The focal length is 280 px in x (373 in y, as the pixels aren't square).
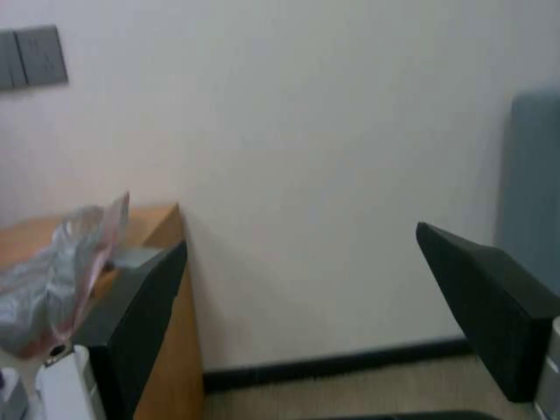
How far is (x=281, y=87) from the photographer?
27.01 inches

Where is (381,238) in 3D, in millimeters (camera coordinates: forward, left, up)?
(779, -279, -57)

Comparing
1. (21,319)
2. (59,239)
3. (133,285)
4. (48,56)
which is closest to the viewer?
(133,285)

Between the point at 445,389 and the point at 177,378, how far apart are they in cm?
72.3

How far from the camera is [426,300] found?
828mm

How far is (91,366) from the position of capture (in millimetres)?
73

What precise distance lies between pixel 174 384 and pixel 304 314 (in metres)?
0.368

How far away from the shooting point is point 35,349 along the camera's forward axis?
1.224 ft

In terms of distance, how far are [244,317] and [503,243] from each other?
71.1 centimetres

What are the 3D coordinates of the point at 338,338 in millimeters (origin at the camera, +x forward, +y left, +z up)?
(844, -172, -285)

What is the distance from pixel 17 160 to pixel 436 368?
1.215 m

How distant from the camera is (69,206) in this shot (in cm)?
71.8

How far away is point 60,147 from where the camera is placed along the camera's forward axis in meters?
0.688

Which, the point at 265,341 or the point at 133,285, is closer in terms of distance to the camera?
the point at 133,285

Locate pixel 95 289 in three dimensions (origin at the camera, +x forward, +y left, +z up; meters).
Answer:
(0.392, 0.256, -0.081)

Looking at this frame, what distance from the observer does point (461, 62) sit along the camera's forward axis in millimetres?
687

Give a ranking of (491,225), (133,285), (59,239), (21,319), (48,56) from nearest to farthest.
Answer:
(133,285) < (21,319) < (59,239) < (48,56) < (491,225)

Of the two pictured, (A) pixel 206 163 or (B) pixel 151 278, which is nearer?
(B) pixel 151 278

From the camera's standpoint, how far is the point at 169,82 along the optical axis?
0.672 metres

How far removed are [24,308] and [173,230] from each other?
324 millimetres

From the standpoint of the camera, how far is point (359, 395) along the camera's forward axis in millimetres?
806

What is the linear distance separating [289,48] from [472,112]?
1.571ft

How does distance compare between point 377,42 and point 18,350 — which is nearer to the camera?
point 18,350
